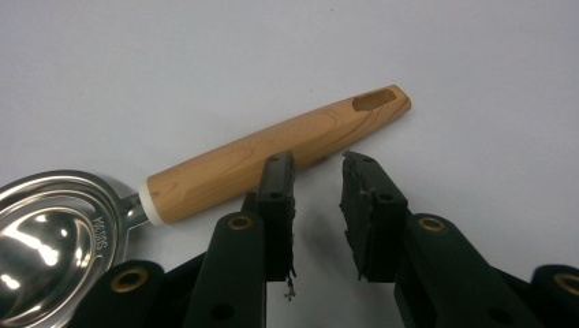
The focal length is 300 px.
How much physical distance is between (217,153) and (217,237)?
0.184 ft

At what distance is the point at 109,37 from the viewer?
188 millimetres

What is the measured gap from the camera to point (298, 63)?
16.9cm

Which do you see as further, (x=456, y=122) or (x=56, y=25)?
(x=56, y=25)

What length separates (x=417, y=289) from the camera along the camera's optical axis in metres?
0.07

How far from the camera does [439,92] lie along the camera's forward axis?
0.506 feet

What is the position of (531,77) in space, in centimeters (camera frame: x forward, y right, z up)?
(15.7, 13.0, 4.7)

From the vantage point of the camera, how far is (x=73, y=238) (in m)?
0.12

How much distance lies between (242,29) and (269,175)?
13.6 centimetres

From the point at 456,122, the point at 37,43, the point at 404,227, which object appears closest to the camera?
the point at 404,227

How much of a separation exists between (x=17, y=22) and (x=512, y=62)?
1.029 ft

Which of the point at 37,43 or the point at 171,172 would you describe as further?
the point at 37,43

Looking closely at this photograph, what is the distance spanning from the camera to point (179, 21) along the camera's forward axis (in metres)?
0.19

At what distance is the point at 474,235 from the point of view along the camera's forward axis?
0.387 ft

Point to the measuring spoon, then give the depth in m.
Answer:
(226,164), 0.116 m

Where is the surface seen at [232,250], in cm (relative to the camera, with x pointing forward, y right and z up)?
(6.3, -1.2, -1.8)

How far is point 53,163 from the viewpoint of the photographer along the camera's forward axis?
143 millimetres

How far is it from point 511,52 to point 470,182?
0.306ft
